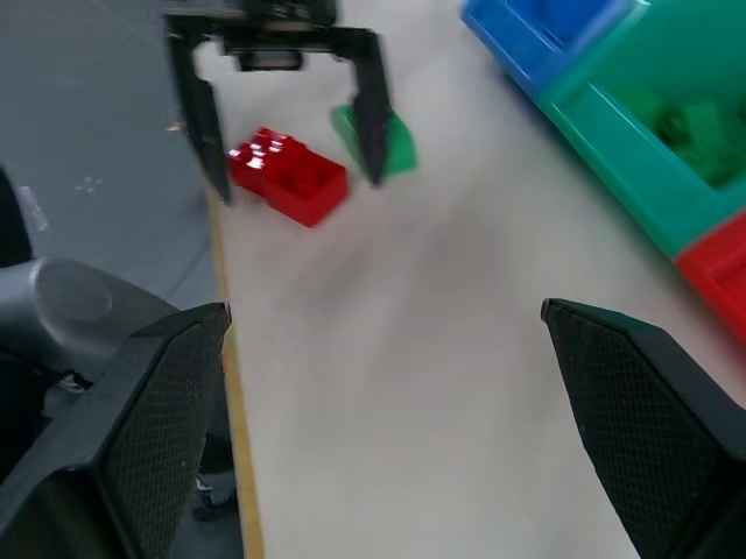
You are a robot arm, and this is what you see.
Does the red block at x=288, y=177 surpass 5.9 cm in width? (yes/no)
no
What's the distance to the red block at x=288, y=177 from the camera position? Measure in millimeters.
230 mm, roughly.
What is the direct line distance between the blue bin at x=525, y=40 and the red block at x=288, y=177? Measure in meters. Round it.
~0.16 m
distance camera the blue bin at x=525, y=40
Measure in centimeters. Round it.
26 cm.
